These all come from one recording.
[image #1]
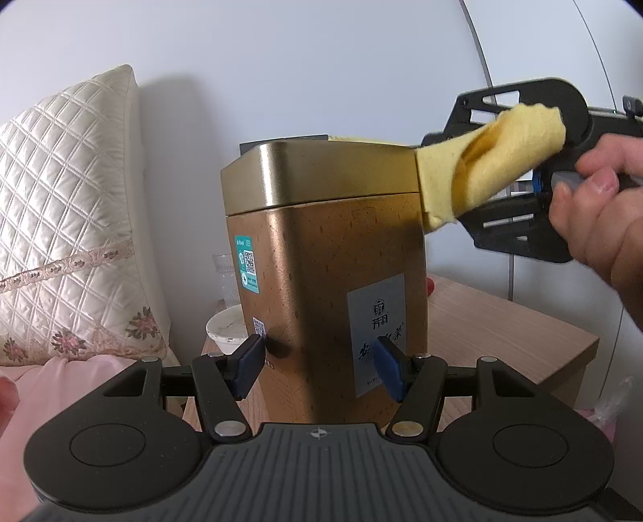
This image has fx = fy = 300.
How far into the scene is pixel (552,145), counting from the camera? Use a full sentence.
Pixel (552,145) has a depth from the camera of 120 mm.
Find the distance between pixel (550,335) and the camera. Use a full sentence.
Measured from the camera, pixel (550,335) is 245 mm away.
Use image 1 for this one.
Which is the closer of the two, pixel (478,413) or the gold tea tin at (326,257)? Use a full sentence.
Of the two, pixel (478,413) and the gold tea tin at (326,257), the one nearest the camera is pixel (478,413).
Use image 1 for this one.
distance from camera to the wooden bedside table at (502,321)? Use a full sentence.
Measured from the camera, the wooden bedside table at (502,321) is 303 mm away.
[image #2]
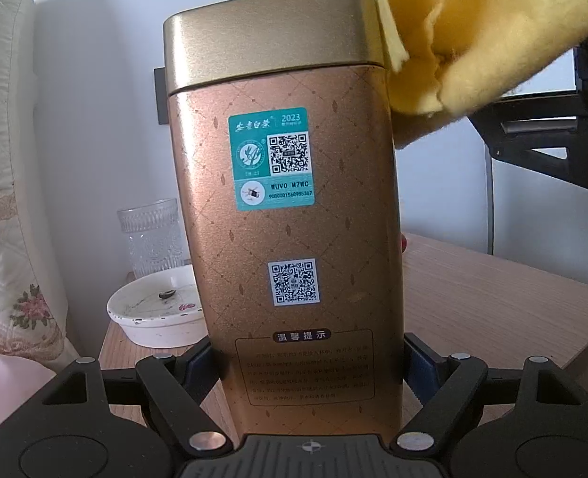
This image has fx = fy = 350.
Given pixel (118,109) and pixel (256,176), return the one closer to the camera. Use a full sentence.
For pixel (118,109) versus pixel (256,176), closer to the camera is pixel (256,176).
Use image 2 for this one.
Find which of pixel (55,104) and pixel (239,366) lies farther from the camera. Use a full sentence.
In terms of distance to the camera, between pixel (55,104) and pixel (239,366) the larger belongs to pixel (55,104).
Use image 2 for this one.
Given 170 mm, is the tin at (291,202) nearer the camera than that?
Yes
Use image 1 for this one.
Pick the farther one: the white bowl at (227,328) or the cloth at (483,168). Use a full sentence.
When the white bowl at (227,328) and the cloth at (483,168) are compared by camera distance, the farther is the white bowl.
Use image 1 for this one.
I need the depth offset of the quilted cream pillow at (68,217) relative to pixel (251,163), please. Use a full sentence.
The distance from the camera to the quilted cream pillow at (68,217) exceeds that to pixel (251,163) by 212 mm.
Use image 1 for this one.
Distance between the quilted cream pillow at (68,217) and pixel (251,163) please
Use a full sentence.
The quilted cream pillow at (68,217) and pixel (251,163) sit about 418 mm from each other.
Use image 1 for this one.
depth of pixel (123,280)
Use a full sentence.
The range from the camera to pixel (123,280) is 387 mm.
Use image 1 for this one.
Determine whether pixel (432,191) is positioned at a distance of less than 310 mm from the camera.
Yes
